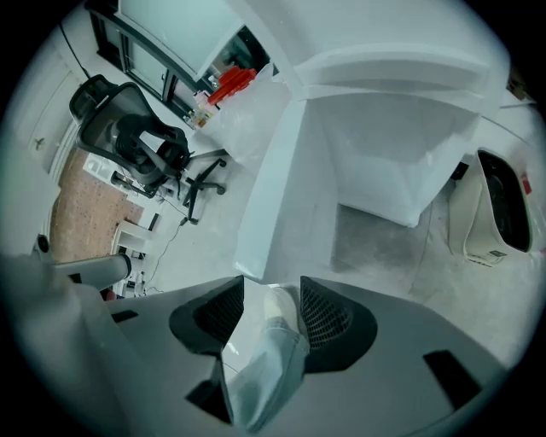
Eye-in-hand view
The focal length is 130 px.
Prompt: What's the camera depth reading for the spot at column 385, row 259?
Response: 12.5 in.

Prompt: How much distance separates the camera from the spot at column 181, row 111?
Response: 53.6 in.

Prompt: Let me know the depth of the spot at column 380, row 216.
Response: 14.2 in.

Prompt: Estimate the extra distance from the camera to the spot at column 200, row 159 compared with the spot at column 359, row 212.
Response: 62.7 in.

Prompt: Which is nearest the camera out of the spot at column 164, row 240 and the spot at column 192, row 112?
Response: The spot at column 192, row 112.

